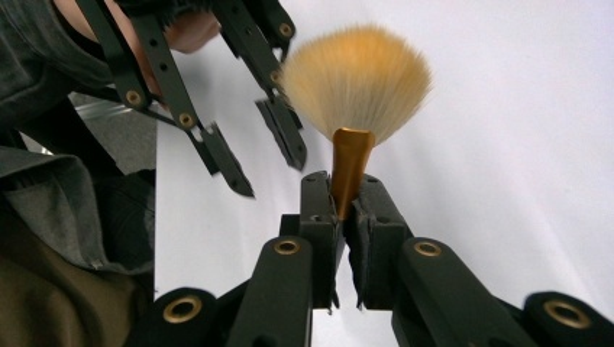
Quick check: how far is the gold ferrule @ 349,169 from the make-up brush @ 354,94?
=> About 0.8 in.
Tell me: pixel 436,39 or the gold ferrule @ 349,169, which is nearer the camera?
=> The gold ferrule @ 349,169.
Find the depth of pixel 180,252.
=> About 9.5 in.
